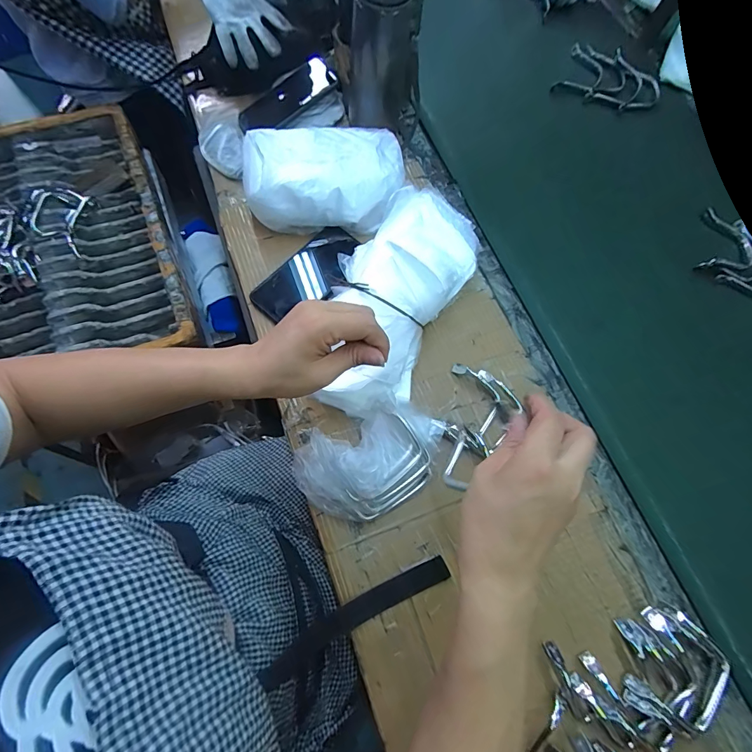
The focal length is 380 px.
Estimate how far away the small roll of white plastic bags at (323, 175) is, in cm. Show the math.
Edges: (242, 176), (405, 184)
Real size ~ 23.0 cm
Apparent size = sqrt((405 - 242)**2 + (184 - 176)**2) = 163 px
Depth = focal length * real size / apparent size = 380 * 23.0 / 163 = 53.6 cm
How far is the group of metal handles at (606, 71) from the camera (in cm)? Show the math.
Edges: (558, 81), (654, 107)
Real size ~ 18.0 cm
Apparent size = sqrt((654 - 558)**2 + (107 - 81)**2) = 99 px
Depth = focal length * real size / apparent size = 380 * 18.0 / 99 = 69.1 cm
